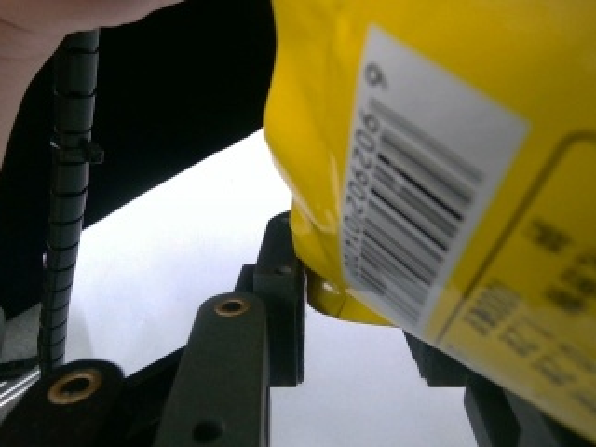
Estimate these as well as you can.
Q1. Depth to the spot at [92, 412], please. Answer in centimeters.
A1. 5.5 cm.

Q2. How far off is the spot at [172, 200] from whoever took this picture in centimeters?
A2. 37.6 cm.

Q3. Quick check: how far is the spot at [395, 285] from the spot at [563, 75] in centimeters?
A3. 3.8 cm.

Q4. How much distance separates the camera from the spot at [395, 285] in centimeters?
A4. 6.2 cm.

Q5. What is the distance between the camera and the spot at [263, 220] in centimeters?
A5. 32.1 cm.

